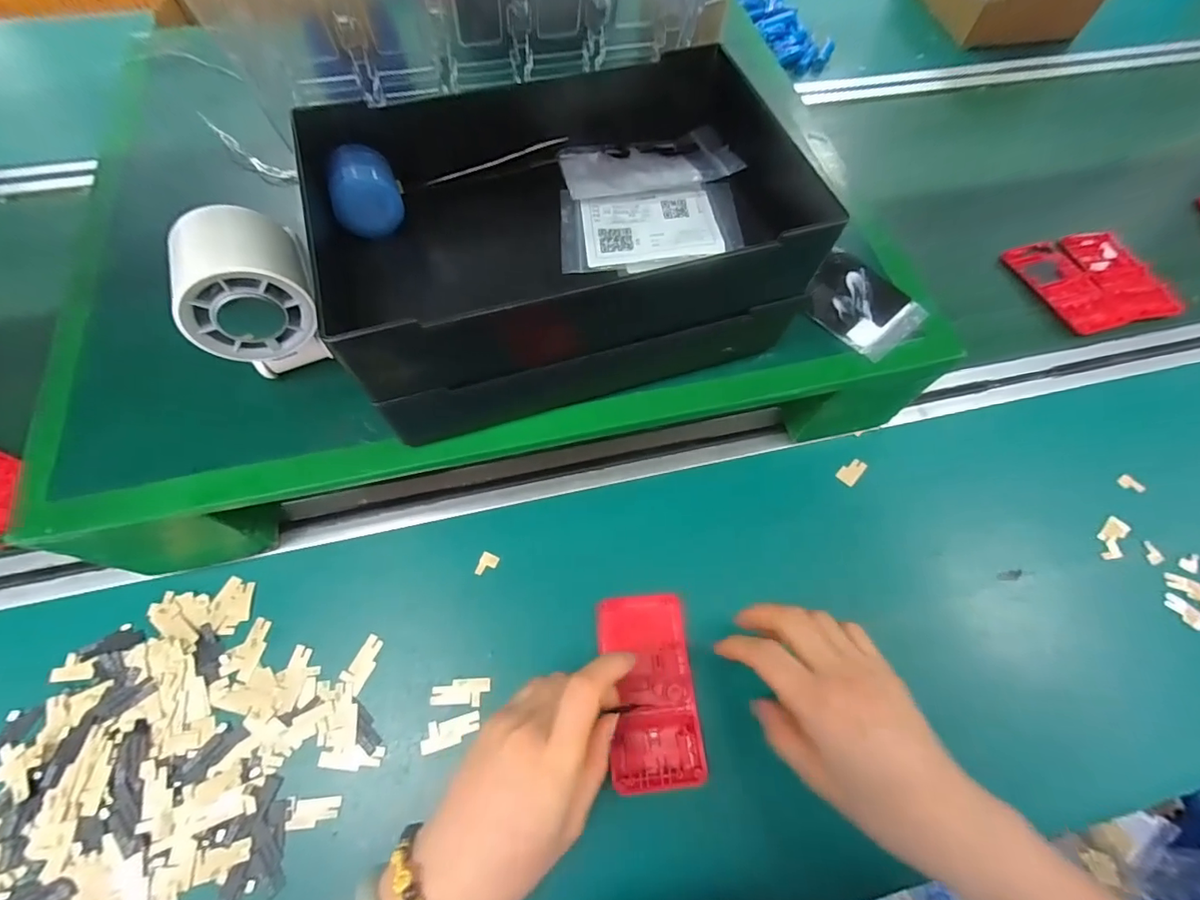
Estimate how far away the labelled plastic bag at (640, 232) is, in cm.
30.4
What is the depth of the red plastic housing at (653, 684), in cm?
35.3
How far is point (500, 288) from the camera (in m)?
0.272
